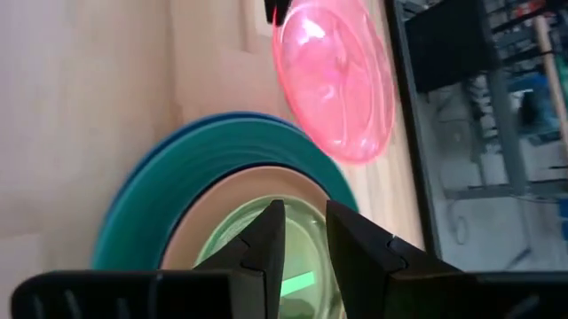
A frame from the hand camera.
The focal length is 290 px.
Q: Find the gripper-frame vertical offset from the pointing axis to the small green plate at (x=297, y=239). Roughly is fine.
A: 10 cm down
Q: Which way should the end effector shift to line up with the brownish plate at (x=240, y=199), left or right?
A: Left
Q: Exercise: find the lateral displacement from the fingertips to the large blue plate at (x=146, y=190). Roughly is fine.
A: 9 cm to the left
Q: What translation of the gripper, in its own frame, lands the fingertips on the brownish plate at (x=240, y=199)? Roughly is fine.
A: 4 cm to the left, then 5 cm down, then 10 cm forward
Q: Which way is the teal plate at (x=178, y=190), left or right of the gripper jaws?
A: Left
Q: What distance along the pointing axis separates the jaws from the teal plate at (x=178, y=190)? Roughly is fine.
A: 8 cm
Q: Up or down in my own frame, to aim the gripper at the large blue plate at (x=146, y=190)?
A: Down
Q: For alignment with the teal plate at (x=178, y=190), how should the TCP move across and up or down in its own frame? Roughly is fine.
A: 8 cm to the left, then 3 cm down
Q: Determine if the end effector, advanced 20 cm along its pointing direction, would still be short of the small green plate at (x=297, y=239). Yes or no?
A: No
